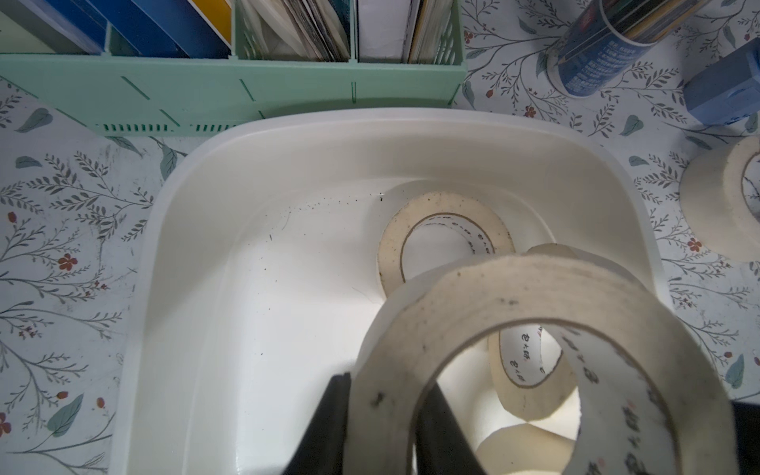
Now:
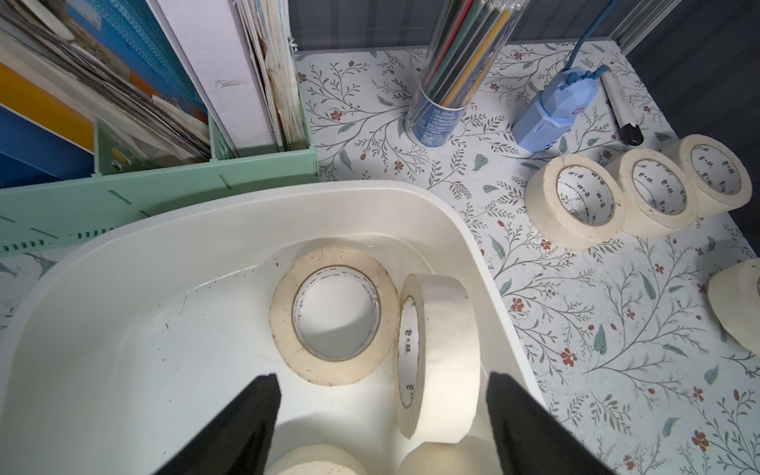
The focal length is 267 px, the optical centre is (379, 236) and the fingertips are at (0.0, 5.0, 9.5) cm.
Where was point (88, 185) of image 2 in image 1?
[224, 67]
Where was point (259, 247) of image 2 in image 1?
[370, 177]
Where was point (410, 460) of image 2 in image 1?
[503, 435]
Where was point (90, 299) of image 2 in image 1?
[216, 194]
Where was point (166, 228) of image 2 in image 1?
[298, 132]
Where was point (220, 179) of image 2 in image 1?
[350, 88]
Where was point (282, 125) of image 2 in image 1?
[416, 34]
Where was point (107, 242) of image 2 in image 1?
[241, 136]
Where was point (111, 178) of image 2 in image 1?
[246, 64]
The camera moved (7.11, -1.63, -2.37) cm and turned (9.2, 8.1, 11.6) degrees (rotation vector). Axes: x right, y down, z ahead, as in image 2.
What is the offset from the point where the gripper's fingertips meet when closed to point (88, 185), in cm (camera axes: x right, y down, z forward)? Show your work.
Same point in image 1: (224, 67)
Lens distortion: small
Corrected for the turn = (224, 67) rotated by (-9.2, -8.1, -11.6) degrees = (155, 146)
Shift in x = 155 − 88 = 67 px
Pixels from centre = 155 − 379 = -224 px
Depth = (focal length × move right − pixels from centre × move ahead) ÷ shift = (267 × 7.11 − (-224) × (-2.37)) ÷ 67 = (1898.37 − 530.88) ÷ 67 = 1367.49 ÷ 67 = 20.4 cm
Right of the camera ≈ -22.3 cm
Down from the camera ≈ -3.7 cm
From the fingertips = (right, down, depth) − fingertips = (-22.3, -3.7, 20.4) − (0.0, 5.0, 9.5) = (-22.3, -8.7, 10.9) cm
Between the fingers? no
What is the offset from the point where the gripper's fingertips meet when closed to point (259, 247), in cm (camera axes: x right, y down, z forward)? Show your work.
Same point in image 1: (370, 177)
Lens distortion: small
Corrected for the turn = (370, 177) rotated by (-9.2, -8.1, -11.6) degrees = (325, 227)
Shift in x = 325 − 259 = 66 px
Pixels from centre = 325 − 379 = -54 px
Depth = (focal length × move right − pixels from centre × move ahead) ÷ shift = (267 × 7.11 − (-54) × (-2.37)) ÷ 66 = (1898.37 − 127.98) ÷ 66 = 1770.39 ÷ 66 = 26.8 cm
Right of the camera = (x − centre x) × depth ÷ focal length = (259 − 379) × 26.8 ÷ 267 = -12.0 cm
Down from the camera = (y − centre y) × depth ÷ focal length = (247 − 236) × 26.8 ÷ 267 = 1.1 cm
From the fingertips = (right, down, depth) − fingertips = (-12.0, 1.1, 26.8) − (0.0, 5.0, 9.5) = (-12.0, -3.9, 17.3) cm
Between the fingers? no
